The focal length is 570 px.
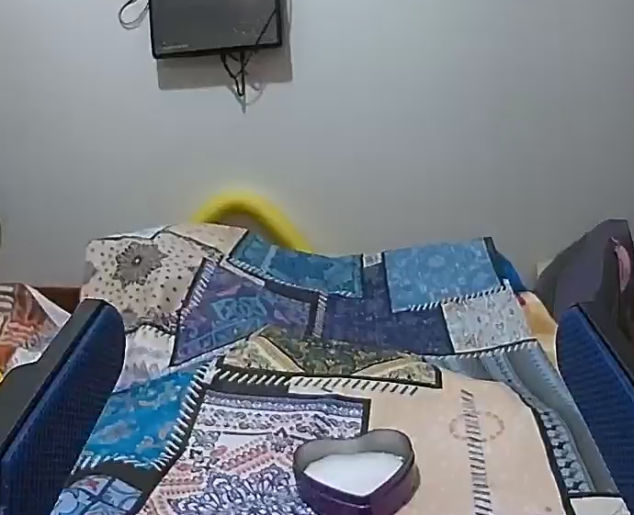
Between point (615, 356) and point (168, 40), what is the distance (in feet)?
5.33

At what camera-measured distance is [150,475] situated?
456 mm

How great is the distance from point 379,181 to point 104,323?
1628 mm

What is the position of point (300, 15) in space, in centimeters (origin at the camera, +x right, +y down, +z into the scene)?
(-5.0, -69.8, 153.9)

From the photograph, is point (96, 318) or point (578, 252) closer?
point (96, 318)

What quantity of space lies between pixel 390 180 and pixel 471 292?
2.710ft

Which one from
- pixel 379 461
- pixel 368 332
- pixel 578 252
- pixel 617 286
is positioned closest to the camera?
pixel 379 461

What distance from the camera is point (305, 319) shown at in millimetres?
930

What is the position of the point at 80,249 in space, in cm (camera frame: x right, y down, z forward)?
(-80.5, -0.6, 182.7)

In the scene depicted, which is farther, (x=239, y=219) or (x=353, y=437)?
(x=239, y=219)

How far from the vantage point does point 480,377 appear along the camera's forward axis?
71.9cm

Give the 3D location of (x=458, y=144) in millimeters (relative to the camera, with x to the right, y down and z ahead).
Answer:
(425, -334, 1650)

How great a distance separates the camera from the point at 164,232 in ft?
3.29

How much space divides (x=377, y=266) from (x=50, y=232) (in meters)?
1.27

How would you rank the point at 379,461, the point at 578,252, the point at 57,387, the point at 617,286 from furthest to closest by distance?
1. the point at 578,252
2. the point at 617,286
3. the point at 379,461
4. the point at 57,387

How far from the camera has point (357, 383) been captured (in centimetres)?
59.1

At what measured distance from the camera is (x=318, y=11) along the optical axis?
5.029 feet

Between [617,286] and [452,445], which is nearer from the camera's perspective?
[452,445]

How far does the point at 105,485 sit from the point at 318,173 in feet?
4.48

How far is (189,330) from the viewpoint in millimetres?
790

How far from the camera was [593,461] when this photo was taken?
1.447 feet

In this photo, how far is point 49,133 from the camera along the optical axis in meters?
1.70

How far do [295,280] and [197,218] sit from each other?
801mm
